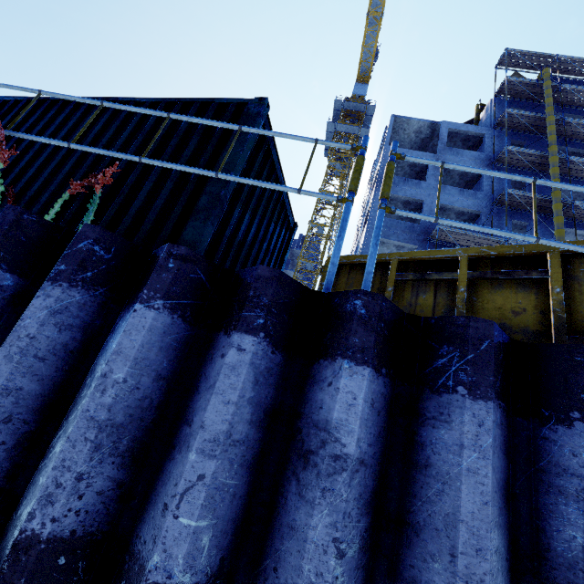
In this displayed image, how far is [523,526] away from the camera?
1131 mm

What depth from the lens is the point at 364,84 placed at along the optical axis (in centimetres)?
4381

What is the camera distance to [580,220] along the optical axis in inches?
781

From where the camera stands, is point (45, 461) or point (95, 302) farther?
point (95, 302)

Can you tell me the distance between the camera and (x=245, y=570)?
1.10 m

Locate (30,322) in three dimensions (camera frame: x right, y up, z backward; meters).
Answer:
(-1.22, -0.14, -1.36)

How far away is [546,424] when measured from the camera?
124 cm

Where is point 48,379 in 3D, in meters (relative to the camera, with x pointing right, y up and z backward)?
(-1.13, -0.40, -1.35)

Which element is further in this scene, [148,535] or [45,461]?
[45,461]

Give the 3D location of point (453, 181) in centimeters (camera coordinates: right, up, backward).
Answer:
(1346, 921, -2427)

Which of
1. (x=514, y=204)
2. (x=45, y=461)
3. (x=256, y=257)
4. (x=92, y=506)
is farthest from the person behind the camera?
(x=514, y=204)

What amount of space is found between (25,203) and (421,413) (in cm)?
447

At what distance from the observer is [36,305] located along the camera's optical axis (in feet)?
4.58

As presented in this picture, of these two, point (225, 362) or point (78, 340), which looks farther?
point (78, 340)

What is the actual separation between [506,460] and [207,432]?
122cm

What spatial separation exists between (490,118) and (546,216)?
10423 millimetres

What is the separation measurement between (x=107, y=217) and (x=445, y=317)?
10.6ft

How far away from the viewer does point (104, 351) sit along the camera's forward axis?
4.55ft

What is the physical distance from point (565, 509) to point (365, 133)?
44.0 meters

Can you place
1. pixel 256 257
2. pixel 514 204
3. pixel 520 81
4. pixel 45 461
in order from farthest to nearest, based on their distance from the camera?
pixel 520 81, pixel 514 204, pixel 256 257, pixel 45 461

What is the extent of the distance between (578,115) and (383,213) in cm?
3501

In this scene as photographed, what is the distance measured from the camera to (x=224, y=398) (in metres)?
1.21

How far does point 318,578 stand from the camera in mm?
977
